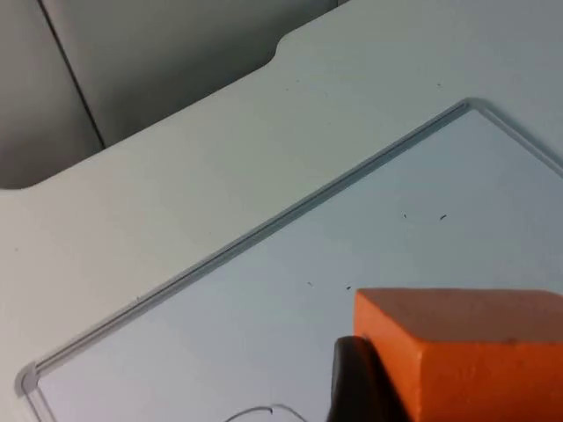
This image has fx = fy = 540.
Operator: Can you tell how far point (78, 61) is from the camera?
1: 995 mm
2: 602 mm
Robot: 2
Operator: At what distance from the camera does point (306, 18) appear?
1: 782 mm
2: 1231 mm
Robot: 1
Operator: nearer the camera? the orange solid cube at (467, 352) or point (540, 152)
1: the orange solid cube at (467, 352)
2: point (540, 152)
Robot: 1
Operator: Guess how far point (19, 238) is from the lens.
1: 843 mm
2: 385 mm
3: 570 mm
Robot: 3
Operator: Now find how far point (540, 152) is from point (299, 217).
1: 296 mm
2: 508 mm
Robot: 1
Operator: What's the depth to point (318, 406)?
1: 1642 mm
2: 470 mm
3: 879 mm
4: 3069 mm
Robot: 2
